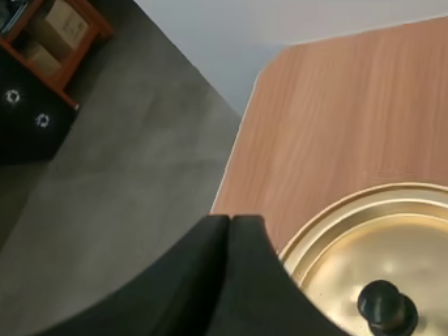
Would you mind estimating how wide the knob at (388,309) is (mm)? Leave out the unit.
35
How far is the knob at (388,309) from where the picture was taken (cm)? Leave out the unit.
25.4
